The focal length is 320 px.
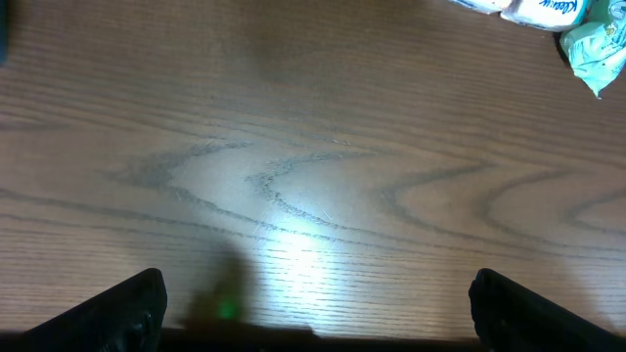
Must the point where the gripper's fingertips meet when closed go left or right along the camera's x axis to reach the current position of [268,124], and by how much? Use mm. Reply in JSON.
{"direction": "left", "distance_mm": 36}

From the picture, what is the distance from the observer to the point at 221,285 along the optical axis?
292 mm

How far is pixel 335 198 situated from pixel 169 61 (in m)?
0.17

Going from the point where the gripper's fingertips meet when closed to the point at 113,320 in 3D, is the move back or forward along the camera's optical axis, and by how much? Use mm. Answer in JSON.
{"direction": "back", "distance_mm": 19}

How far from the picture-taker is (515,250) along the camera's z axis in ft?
1.05

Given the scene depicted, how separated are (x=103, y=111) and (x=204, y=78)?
0.269 ft

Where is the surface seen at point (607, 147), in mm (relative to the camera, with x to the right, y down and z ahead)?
(279, -28, 299)

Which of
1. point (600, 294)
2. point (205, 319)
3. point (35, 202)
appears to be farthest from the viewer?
point (600, 294)

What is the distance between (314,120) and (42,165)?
218 mm

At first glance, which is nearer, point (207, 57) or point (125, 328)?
point (125, 328)

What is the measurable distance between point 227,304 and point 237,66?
21.4 cm

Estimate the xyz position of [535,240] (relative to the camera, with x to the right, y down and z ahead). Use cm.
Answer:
(22.4, 6.4, 32.0)

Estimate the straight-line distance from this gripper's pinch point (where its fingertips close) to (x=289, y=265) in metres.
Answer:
0.21

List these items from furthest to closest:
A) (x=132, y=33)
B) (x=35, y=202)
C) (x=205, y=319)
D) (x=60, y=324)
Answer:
(x=205, y=319), (x=35, y=202), (x=132, y=33), (x=60, y=324)

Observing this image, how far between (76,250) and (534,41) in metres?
0.43

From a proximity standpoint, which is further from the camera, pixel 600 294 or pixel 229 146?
pixel 600 294

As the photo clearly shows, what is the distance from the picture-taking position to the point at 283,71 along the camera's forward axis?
247 mm

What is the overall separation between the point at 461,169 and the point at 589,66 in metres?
0.13

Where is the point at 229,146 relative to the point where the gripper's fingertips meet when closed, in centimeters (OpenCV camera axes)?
(-6.8, -5.9, 16.3)

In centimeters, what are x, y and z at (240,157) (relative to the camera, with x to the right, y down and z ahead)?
(-6.1, -1.6, 26.2)

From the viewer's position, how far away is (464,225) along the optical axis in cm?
30.5

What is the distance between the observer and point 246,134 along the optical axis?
258mm

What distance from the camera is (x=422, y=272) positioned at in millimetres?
314

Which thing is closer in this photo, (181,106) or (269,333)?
(181,106)

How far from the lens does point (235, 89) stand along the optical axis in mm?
247

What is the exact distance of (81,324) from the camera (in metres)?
0.07

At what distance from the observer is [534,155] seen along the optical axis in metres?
0.29
